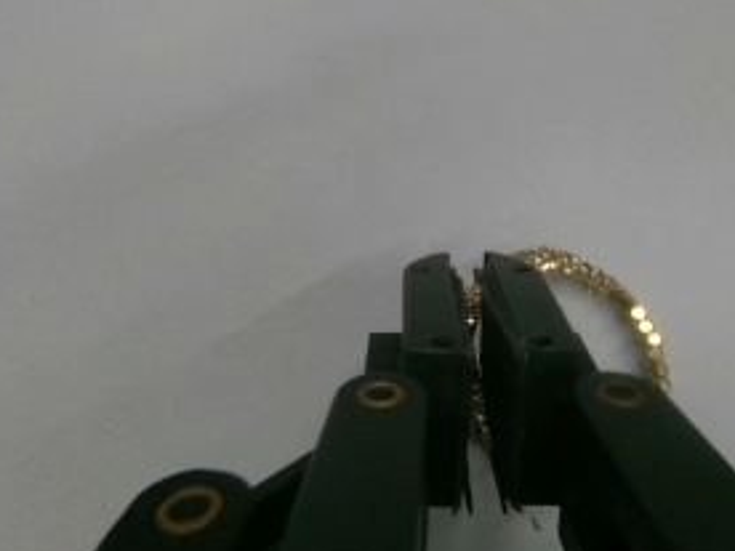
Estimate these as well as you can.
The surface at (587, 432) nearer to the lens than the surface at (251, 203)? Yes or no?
yes
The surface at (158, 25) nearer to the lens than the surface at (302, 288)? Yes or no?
no
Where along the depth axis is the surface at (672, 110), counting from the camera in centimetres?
14.3
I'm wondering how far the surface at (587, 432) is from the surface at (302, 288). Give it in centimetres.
7.3
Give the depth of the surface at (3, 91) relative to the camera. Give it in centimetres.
14.5
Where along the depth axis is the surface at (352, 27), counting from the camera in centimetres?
15.4
